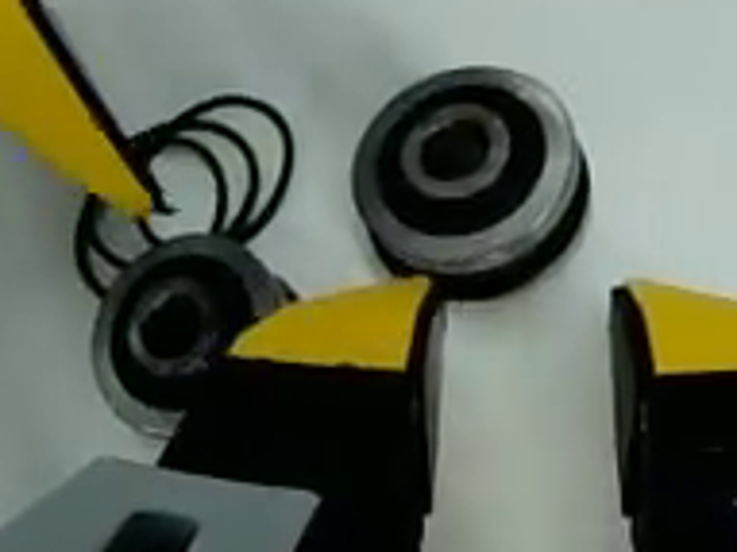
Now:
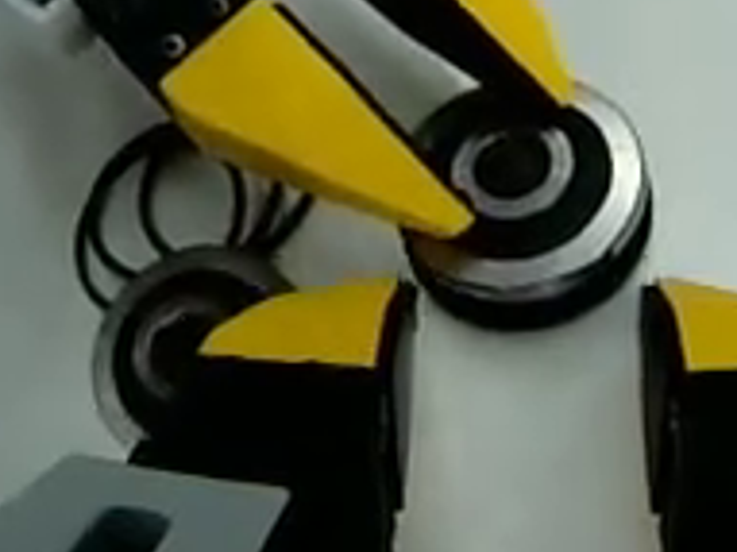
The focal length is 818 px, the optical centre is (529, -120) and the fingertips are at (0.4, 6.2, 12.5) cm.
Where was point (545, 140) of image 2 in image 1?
[485, 127]
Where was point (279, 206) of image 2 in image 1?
[258, 196]
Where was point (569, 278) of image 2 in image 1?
[504, 251]
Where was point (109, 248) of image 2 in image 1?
[106, 243]
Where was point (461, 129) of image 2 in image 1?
[410, 118]
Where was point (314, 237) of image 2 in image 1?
[286, 220]
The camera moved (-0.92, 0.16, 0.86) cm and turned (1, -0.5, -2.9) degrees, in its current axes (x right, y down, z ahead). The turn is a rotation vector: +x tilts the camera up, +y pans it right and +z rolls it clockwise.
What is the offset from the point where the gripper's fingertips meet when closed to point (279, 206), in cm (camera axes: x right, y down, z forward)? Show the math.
Match in image 1: (258, 196)
Lens distortion: too large to triangulate
Depth ~ 15.0 cm
Right of the camera ~ -5.0 cm
Down from the camera ~ 6.6 cm
Offset = (right, down, depth) - fingertips = (-5.0, 6.6, 15.0) - (0.4, 6.2, 12.5) = (-5.4, 0.4, 2.5) cm
Between the fingers? no
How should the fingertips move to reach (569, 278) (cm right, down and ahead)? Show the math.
Match in image 1: (504, 251)
Lens distortion: too large to triangulate
Depth ~ 11.6 cm
Right of the camera ~ 0.6 cm
Down from the camera ~ 6.2 cm
Offset = (right, down, depth) - fingertips = (0.6, 6.2, 11.6) - (0.4, 6.2, 12.5) = (0.2, 0.0, -0.9) cm
Between the fingers? yes
